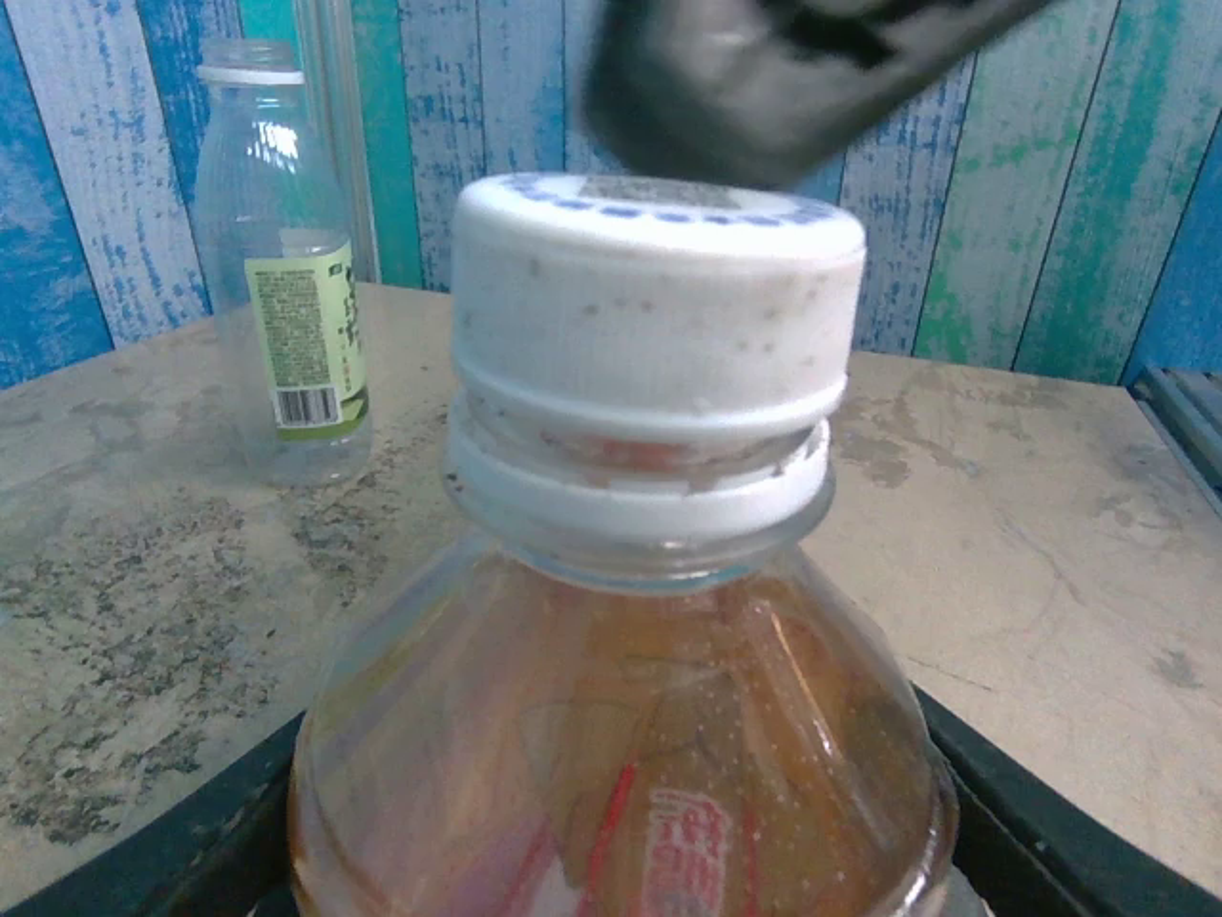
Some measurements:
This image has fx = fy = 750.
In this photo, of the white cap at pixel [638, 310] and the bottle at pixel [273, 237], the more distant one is the bottle.
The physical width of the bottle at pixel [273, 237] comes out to 0.062 meters.
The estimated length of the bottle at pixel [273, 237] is 0.196 meters.
